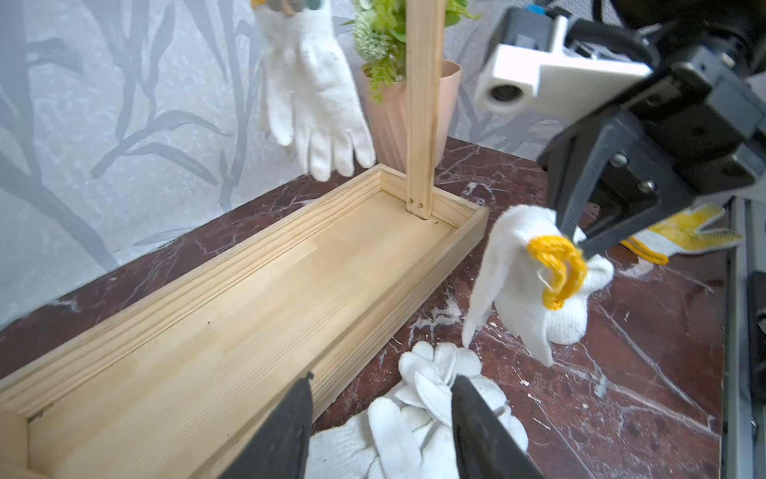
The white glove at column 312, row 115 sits 244 millimeters from the gripper's fingertips.
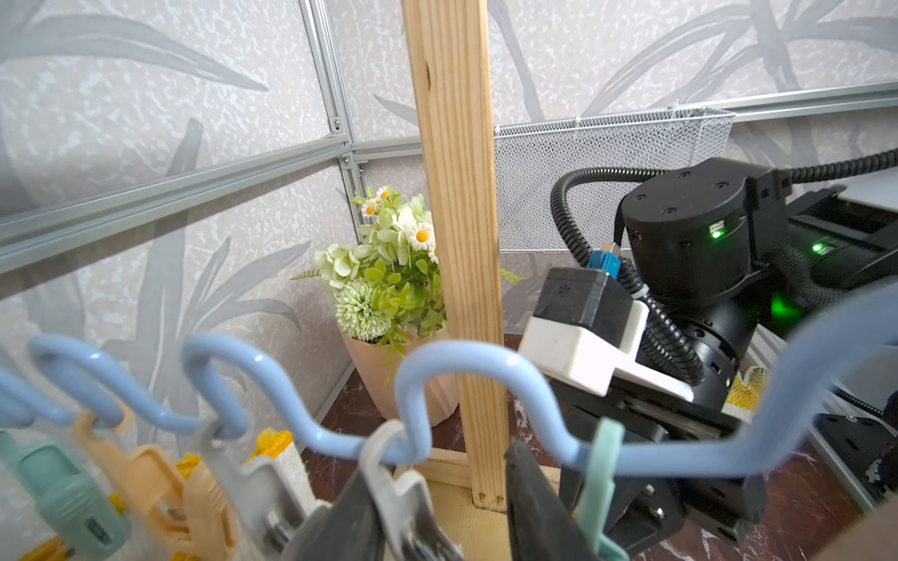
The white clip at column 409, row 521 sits 20 millimeters from the gripper's fingertips.
